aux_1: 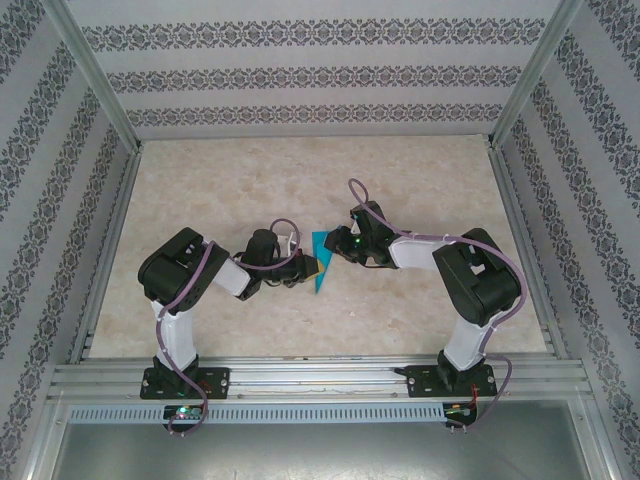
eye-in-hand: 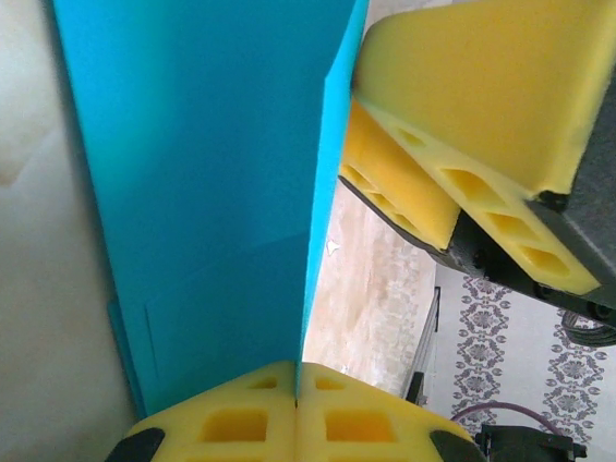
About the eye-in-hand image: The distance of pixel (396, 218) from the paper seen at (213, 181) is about three inches.
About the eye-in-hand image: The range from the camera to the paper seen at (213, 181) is three inches.
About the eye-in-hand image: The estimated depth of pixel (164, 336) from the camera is three inches.
